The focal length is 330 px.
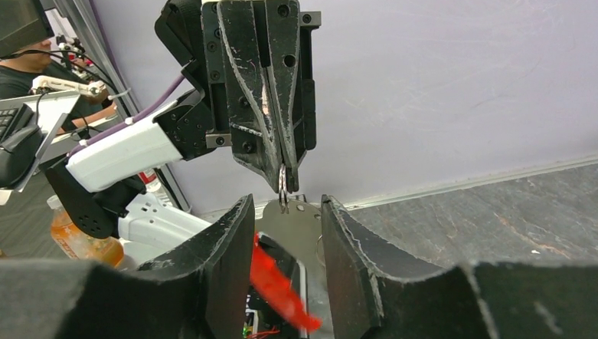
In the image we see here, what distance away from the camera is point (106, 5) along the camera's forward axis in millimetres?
574

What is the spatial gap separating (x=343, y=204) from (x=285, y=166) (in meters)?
0.65

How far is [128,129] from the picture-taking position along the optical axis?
1.220 feet

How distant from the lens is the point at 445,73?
648mm

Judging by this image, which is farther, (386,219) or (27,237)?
(27,237)

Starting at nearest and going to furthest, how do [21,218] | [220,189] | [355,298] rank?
[355,298] → [220,189] → [21,218]

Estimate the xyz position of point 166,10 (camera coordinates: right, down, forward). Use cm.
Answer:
(-10.9, -13.1, 26.7)

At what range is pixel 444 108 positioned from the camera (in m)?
0.69

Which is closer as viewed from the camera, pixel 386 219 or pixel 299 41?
pixel 299 41

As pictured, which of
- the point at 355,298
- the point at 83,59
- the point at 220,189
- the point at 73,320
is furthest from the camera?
the point at 220,189

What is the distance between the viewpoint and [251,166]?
205mm

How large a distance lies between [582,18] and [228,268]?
787 millimetres

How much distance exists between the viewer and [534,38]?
2.007 ft

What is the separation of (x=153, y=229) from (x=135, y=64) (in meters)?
0.36

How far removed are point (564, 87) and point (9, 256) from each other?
3.19 m

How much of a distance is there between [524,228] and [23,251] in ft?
9.81

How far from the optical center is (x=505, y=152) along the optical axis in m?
0.75

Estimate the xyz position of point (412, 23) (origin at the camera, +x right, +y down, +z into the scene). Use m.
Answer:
(0.205, -0.264, 0.597)

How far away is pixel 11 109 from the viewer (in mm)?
529

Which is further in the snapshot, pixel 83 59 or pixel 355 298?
pixel 83 59

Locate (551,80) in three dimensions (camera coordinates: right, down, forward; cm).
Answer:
(49.8, -17.5, 65.7)

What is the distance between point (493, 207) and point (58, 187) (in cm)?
72.0

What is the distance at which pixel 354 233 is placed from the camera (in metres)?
0.10
